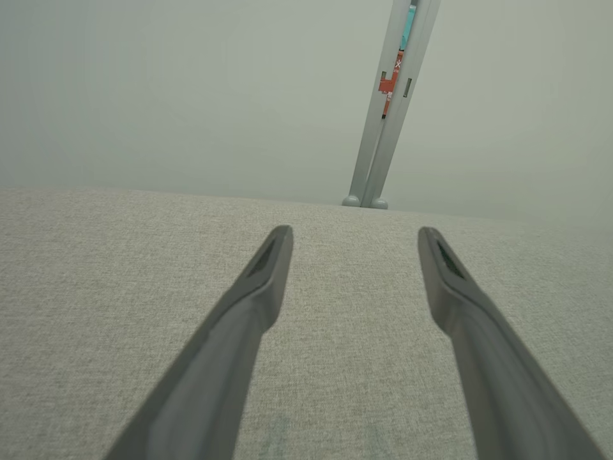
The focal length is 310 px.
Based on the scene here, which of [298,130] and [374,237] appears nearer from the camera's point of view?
[374,237]

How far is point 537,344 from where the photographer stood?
0.707 ft

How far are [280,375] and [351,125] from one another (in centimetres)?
52.7

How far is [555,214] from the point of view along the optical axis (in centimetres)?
77.6

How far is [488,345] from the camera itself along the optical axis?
0.06 metres

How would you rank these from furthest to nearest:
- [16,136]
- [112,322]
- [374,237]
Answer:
[16,136] → [374,237] → [112,322]

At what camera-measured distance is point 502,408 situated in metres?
0.05

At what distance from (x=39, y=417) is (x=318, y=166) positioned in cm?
56.5

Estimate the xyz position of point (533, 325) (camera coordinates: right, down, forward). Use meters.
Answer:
(0.183, 0.078, 0.231)

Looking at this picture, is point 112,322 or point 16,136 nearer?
point 112,322

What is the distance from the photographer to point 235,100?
57.0cm

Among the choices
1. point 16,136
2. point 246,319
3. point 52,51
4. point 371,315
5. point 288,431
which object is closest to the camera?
point 246,319

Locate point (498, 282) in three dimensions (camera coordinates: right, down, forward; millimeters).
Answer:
(179, 49, 273)

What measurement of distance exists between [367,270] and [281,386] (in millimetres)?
123

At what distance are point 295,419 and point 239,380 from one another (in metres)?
0.11

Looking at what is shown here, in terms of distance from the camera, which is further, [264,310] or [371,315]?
[371,315]

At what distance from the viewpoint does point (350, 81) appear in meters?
0.56

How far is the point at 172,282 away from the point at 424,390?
180mm

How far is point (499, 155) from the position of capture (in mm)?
666

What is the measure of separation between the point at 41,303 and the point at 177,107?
1.497 feet

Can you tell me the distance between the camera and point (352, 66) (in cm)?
54.7

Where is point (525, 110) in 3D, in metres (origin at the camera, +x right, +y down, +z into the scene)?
(0.474, -0.260, 0.611)

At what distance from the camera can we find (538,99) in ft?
1.96
